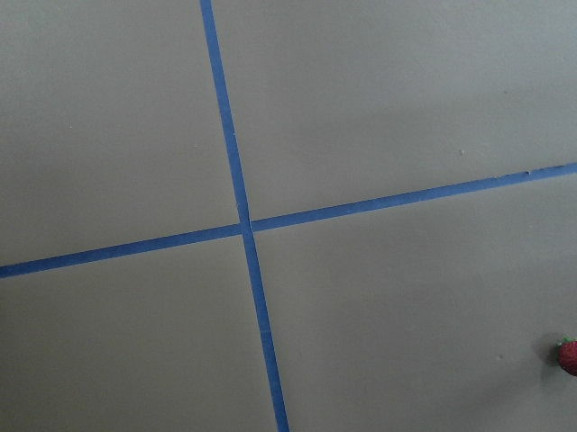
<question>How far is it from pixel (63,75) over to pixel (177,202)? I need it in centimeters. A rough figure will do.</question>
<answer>15 centimeters</answer>
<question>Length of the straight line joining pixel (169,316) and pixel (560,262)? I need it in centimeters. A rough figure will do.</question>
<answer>36 centimeters</answer>
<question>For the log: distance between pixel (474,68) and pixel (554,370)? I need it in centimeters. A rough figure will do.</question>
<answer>29 centimeters</answer>
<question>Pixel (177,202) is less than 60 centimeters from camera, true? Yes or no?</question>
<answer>yes</answer>
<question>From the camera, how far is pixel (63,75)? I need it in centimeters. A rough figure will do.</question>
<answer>36 centimeters</answer>
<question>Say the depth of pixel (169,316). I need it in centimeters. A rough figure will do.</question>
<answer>36 centimeters</answer>
